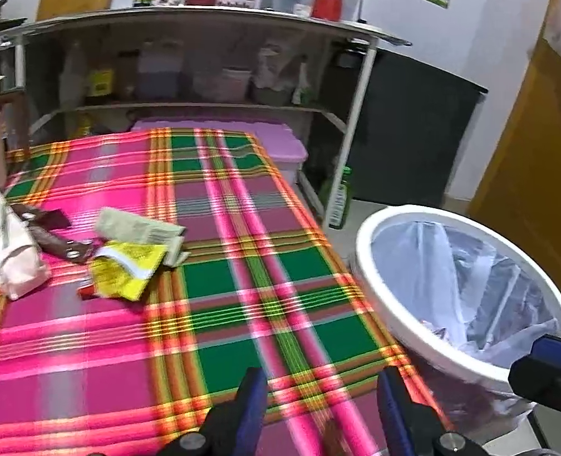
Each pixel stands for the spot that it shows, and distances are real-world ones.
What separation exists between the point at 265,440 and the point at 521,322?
0.335 meters

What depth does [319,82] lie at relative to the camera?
1287 millimetres

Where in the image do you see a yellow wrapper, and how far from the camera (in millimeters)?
(125,269), 201 millimeters

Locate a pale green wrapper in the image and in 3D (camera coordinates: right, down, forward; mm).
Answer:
[136,228], at (-111, -3, 249)

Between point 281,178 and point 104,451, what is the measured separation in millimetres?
326

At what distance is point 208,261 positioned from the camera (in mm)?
255

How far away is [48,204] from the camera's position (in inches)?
11.63

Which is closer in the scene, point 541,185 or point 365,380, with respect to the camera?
point 365,380

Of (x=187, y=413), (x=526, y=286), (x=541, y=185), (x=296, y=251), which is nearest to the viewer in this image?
(x=187, y=413)

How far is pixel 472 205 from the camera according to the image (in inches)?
62.22

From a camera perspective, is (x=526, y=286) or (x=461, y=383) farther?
(x=526, y=286)

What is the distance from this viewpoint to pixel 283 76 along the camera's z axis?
3.767 ft

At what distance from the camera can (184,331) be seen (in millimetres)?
198

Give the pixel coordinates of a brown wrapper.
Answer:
[58, 239]

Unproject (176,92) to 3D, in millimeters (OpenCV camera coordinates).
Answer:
(-370, -484, 1109)

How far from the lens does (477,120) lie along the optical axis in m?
1.353

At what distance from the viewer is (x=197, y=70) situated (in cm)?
112.7

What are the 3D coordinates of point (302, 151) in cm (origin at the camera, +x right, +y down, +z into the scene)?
(6.1, -22.7, 100.0)

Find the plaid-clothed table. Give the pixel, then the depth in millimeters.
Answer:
[225,305], 220 millimeters

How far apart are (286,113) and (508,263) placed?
110.4 centimetres

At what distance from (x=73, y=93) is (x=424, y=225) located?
1188 millimetres

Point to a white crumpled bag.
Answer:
(11, 253)
